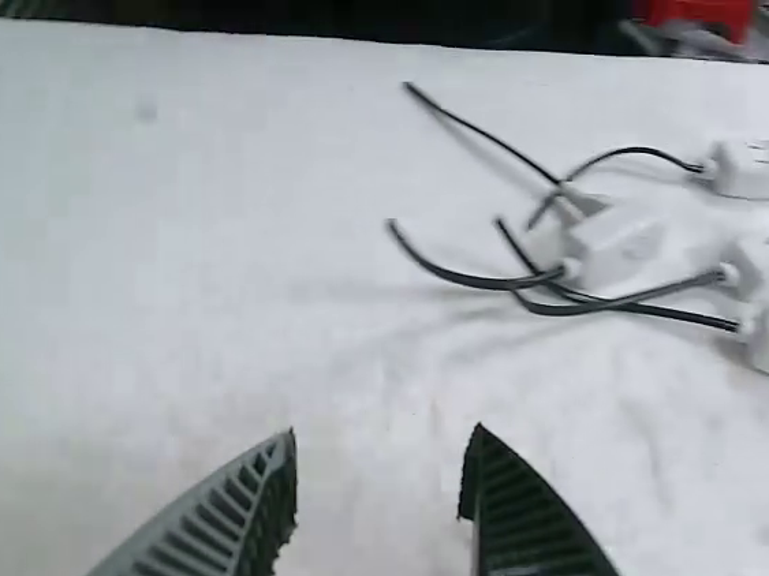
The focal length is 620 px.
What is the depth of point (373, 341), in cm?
28.1
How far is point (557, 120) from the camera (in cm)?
37.4
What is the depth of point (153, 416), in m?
0.258
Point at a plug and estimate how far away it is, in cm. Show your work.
Position in the image: (736, 164)
Endpoints: (735, 141), (735, 197)
Span in pixels = 197 - 141 = 56 px
Real span ≈ 3.0 cm
Depth = focal length · real span / span in pixels = 620 · 3.0 / 56 = 33.2 cm
